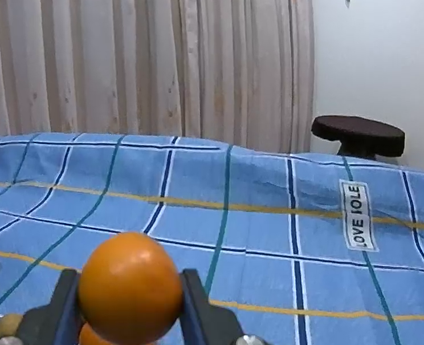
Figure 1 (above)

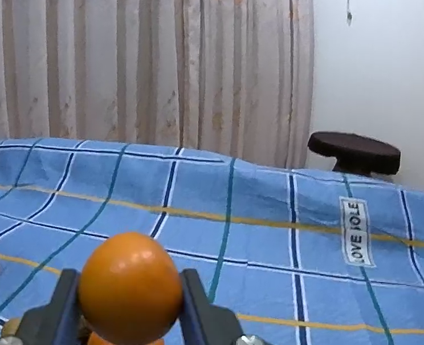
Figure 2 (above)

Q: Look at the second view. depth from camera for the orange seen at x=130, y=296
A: Approximately 9.4 cm.
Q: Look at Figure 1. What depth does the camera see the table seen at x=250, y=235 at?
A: Approximately 35.5 cm.
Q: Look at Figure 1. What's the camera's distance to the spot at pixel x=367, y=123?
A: Approximately 212.1 cm.
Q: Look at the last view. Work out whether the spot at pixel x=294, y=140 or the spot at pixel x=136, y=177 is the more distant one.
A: The spot at pixel x=294, y=140.
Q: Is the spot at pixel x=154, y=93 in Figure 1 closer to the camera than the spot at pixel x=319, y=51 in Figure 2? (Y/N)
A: Y.
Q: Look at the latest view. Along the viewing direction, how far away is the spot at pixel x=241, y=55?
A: Approximately 190.8 cm.
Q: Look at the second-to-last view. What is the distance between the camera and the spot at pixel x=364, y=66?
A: Approximately 229.9 cm.
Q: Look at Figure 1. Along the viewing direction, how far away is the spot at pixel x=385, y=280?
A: Approximately 28.5 cm.
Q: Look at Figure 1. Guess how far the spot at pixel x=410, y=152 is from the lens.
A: Approximately 222.8 cm.
